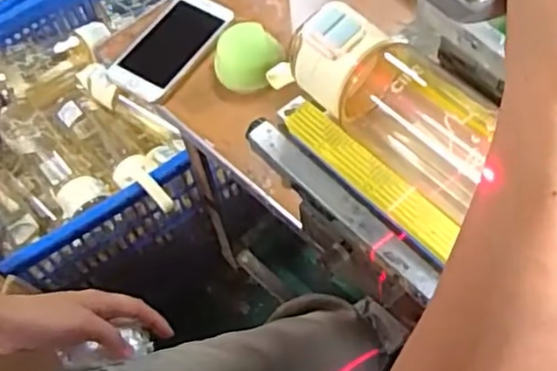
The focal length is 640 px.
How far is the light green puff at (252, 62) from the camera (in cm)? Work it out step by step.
Opposite edges: (248, 21), (248, 94)
Actual span ≈ 8.4 cm
Span in pixels = 94 - 21 = 73 px
Depth = focal length * actual span / span in pixels = 640 * 8.4 / 73 = 73.6 cm
